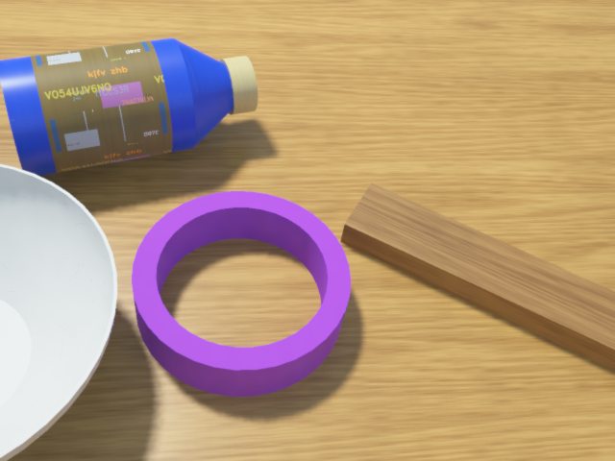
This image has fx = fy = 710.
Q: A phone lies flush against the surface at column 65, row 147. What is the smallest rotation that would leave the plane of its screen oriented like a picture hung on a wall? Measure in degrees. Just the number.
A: 7
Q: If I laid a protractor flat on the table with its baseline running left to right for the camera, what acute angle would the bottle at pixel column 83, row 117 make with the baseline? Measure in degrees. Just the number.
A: 21
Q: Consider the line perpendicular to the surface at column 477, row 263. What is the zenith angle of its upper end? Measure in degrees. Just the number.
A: 0
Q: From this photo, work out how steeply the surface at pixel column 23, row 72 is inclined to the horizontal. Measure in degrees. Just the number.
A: 2
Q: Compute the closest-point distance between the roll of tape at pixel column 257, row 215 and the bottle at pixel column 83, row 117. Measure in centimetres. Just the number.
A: 3.9
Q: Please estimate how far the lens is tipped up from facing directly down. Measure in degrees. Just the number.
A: 39
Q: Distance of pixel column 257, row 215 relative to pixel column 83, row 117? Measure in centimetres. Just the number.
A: 9.4
